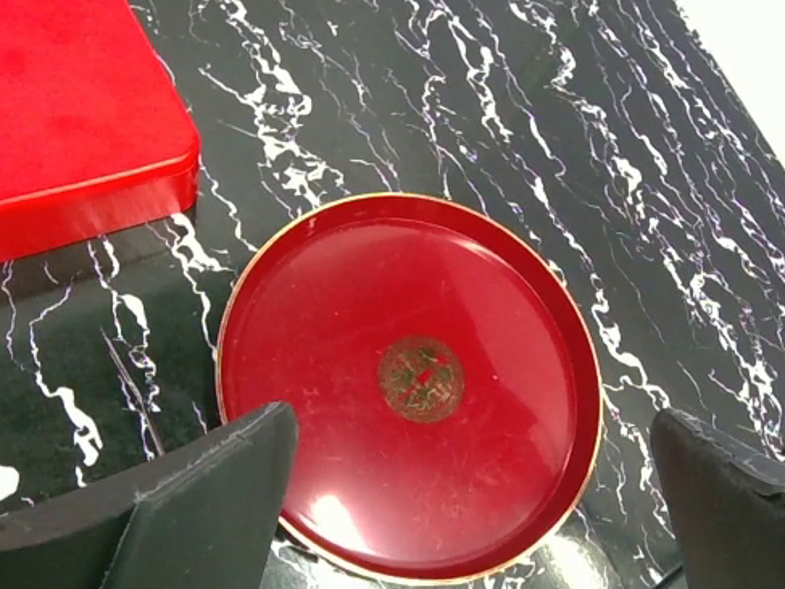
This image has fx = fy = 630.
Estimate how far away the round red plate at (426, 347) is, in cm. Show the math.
True span ≈ 29.8 cm
Opposite edges: (315, 212), (511, 561)
Span in the image = √((511 - 315)² + (561 - 212)²) = 400 px
Distance from the camera = focal length · true span / span in the image = 630 · 29.8 / 400 = 46.9 cm
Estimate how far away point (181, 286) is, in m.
0.443
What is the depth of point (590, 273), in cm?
60.5
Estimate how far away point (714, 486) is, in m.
0.111
